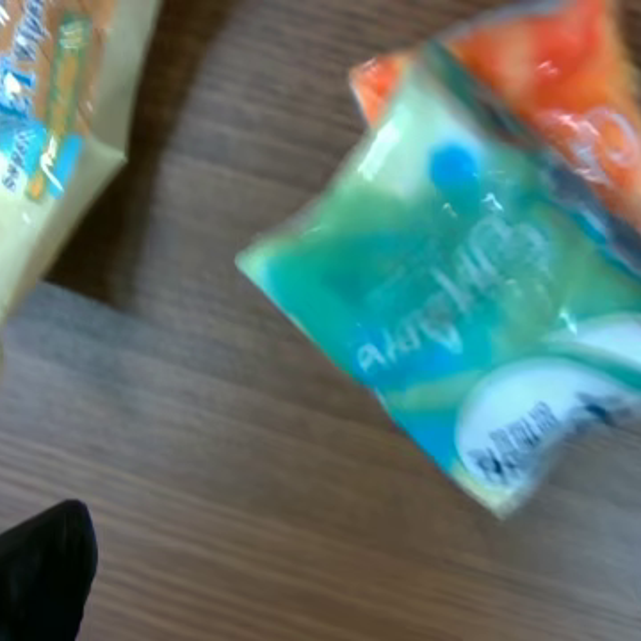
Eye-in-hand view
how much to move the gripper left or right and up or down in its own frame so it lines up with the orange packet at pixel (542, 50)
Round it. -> Right by 3 cm, up by 7 cm.
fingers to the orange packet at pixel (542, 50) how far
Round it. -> 9 cm.
